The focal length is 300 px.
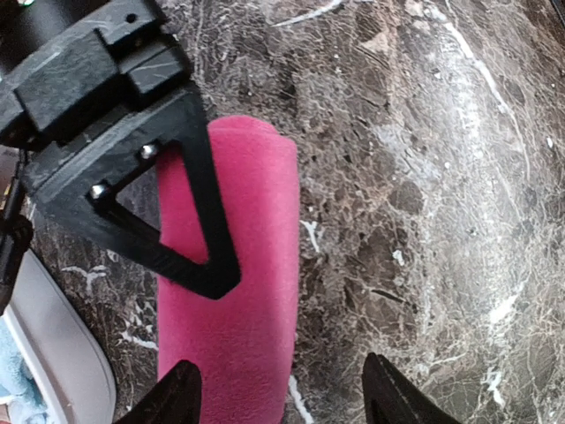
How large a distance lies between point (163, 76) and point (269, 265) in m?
0.079

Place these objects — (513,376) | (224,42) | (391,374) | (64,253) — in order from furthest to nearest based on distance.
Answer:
1. (64,253)
2. (224,42)
3. (513,376)
4. (391,374)

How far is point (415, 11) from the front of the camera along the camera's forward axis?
0.430 feet

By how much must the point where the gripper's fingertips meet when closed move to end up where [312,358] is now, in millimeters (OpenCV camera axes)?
(18, 26, 61)

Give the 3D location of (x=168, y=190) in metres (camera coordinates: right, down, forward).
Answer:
(-0.041, -0.009, 0.110)

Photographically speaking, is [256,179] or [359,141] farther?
[359,141]

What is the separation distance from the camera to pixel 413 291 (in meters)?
0.136

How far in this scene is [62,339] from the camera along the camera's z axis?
17.3 centimetres

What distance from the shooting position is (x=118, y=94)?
0.075 metres

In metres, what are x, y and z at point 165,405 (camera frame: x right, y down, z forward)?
(-0.028, 0.049, 0.063)

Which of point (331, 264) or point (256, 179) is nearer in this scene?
point (256, 179)

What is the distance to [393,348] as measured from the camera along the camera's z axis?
0.139m

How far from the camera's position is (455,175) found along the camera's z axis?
0.129 m

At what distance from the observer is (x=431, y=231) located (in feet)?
0.437

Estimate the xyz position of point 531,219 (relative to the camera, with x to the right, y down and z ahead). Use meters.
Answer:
(0.128, 0.003, 0.114)

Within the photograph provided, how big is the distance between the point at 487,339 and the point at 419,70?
0.145 metres

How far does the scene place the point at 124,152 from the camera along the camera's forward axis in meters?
0.085

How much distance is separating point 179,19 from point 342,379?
259 millimetres

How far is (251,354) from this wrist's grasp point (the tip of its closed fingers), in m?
0.028

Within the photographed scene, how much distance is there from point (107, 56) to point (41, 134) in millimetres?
27

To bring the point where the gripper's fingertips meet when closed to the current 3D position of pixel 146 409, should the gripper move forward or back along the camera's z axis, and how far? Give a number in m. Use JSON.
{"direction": "back", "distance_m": 0.033}

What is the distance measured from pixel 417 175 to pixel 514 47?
0.324 ft

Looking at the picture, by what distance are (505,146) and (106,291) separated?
280 millimetres

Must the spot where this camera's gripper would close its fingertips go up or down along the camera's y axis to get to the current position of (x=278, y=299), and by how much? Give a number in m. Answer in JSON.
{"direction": "up", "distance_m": 0.018}

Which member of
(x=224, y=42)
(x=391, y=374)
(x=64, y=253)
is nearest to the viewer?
(x=391, y=374)

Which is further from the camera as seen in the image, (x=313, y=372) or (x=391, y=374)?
(x=313, y=372)

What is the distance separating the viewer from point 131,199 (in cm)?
19.5
